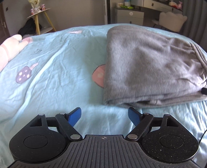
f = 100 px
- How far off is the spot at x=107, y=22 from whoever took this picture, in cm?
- Around 129.2 centimetres.
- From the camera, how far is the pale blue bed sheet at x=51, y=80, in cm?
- Around 22.3 centimetres.
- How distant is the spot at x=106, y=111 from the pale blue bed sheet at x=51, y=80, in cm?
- roughly 15.8 centimetres
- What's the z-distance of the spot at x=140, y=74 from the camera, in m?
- Its depth is about 0.181 metres.
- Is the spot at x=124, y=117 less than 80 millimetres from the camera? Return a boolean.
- False
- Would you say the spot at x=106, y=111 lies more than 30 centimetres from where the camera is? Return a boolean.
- False
